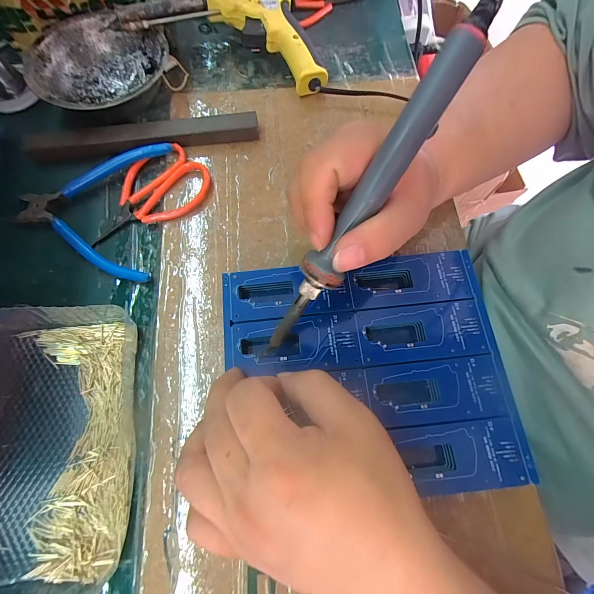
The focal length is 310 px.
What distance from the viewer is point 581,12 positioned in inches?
8.91

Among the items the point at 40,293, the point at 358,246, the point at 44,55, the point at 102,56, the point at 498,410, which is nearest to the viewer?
the point at 358,246

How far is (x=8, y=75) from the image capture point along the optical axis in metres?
0.313

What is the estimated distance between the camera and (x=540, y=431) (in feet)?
0.777

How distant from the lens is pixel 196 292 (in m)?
0.256

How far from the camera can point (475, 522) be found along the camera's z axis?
0.204m

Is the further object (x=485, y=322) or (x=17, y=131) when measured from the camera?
(x=17, y=131)

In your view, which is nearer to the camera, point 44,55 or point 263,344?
point 263,344

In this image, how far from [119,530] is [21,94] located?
41.3cm

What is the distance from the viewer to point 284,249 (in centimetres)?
26.9

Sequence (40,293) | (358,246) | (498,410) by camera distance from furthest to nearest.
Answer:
(40,293)
(498,410)
(358,246)

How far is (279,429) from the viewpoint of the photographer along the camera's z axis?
141 mm

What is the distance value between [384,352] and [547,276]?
140 mm

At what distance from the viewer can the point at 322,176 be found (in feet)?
0.525

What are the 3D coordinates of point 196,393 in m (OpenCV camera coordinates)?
(-0.074, 0.071, 0.231)

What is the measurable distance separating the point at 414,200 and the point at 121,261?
0.237m

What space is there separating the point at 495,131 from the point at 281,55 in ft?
0.747

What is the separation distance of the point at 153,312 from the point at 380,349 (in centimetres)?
18.1

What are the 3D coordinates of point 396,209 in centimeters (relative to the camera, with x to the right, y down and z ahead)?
(5.5, -4.8, 17.3)

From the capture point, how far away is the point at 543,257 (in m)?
0.250

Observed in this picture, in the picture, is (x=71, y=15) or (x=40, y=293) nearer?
(x=40, y=293)

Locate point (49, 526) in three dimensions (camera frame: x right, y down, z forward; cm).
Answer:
(-15.8, 14.6, 19.9)

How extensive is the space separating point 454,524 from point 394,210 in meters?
0.203
